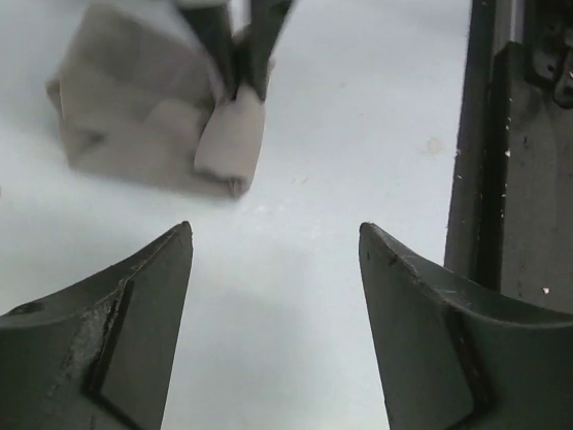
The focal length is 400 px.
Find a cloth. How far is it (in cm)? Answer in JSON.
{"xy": [136, 95], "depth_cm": 23.9}
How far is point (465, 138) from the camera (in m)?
0.276
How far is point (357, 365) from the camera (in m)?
0.212
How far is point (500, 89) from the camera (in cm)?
29.6
